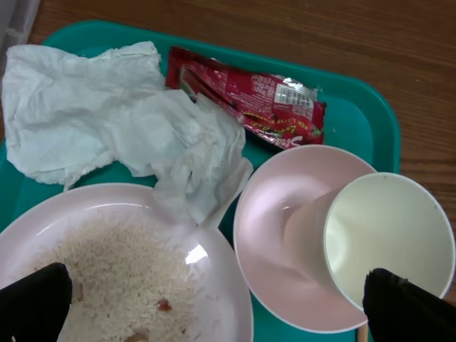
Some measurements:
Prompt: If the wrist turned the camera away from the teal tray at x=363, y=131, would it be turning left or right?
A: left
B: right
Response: A: left

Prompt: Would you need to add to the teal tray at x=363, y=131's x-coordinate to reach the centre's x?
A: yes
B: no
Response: B: no

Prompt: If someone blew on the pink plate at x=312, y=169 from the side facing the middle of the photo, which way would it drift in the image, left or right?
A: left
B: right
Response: B: right

